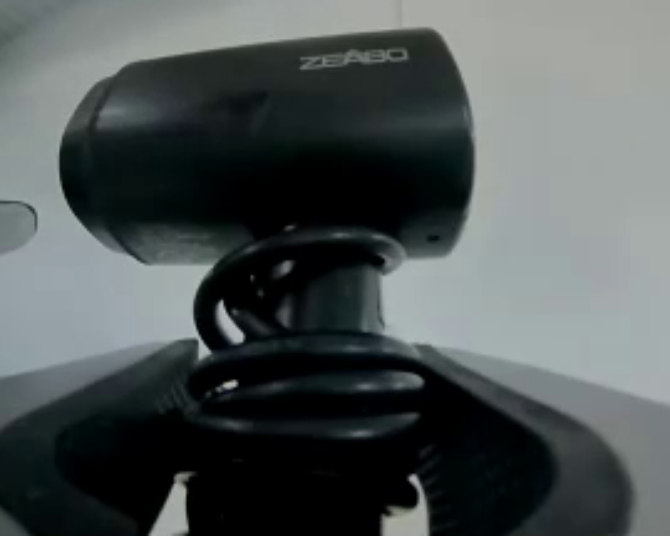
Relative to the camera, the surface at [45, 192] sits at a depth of 131.7 centimeters.
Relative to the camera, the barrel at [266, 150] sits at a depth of 10.1 centimeters.
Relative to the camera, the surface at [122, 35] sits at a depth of 127.8 centimeters.
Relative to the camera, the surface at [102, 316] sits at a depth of 111.6 centimeters.
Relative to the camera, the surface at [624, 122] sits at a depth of 67.7 centimeters.
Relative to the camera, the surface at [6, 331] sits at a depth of 132.5 centimeters.
